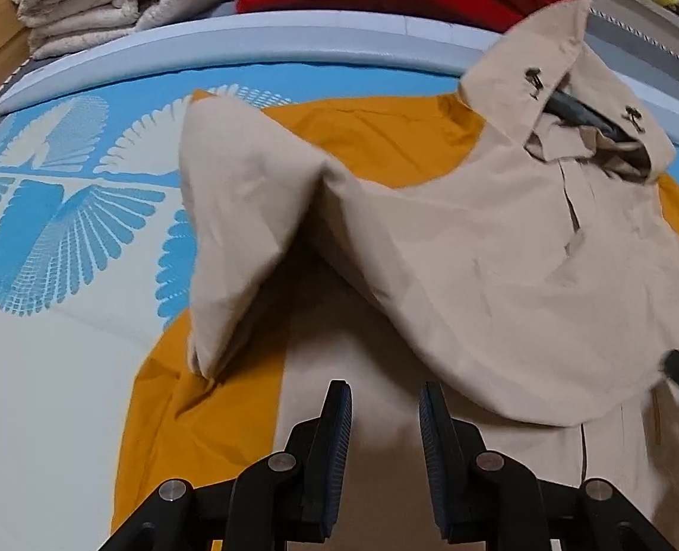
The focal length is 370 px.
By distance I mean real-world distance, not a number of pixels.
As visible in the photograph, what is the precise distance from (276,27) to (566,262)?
0.45 metres

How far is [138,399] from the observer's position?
0.651ft

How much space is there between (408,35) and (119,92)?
1.318ft

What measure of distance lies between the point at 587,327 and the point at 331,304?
184mm

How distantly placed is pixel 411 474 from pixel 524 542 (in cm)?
14.7

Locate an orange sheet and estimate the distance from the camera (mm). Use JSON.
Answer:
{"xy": [192, 430], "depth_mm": 189}

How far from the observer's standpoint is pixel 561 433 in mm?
187

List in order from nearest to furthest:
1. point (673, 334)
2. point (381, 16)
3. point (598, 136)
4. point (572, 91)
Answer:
point (673, 334), point (598, 136), point (572, 91), point (381, 16)

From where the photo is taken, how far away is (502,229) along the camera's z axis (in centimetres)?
25.4

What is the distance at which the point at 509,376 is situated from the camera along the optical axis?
0.676 ft

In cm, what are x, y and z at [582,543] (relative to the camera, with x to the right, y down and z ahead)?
(4.8, 5.5, 4.7)

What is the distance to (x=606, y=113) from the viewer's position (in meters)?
0.30

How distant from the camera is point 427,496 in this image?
172mm

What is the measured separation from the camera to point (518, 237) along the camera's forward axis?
0.25 metres

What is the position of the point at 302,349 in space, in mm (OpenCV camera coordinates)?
(-22, 43, 210)

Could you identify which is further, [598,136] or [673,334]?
[598,136]

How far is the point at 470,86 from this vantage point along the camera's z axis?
285 mm

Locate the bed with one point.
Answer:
(2, 400)

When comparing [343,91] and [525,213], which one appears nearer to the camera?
[525,213]
